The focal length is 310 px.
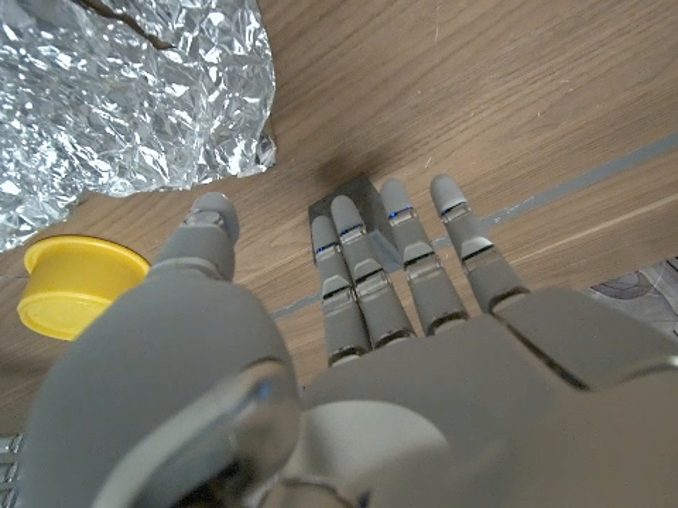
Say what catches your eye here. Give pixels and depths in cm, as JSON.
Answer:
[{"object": "yellow cup", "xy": [81, 282], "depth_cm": 24.0}, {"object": "foil", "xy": [81, 98], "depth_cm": 17.5}, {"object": "small dark block", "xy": [363, 198], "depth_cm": 22.8}]

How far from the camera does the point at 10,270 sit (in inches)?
10.74

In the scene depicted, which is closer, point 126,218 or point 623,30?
point 623,30

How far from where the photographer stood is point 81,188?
201mm

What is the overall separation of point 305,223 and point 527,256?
27.4 cm

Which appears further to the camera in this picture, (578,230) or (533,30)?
(578,230)

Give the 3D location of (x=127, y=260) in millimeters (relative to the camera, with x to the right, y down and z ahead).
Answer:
(-174, 5, 272)

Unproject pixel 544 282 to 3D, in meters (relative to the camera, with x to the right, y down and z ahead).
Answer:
(0.293, 0.038, 0.430)

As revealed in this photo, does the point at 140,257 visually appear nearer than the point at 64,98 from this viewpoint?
No

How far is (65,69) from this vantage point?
0.164 m

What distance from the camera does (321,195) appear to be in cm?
25.4

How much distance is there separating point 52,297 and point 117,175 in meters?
0.102

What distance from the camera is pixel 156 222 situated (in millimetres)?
254

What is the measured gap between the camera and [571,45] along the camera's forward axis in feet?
0.621

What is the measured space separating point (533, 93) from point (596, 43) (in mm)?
40

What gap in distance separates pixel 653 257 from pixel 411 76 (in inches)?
18.46

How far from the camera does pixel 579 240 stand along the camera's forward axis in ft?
1.177

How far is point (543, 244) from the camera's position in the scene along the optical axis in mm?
352
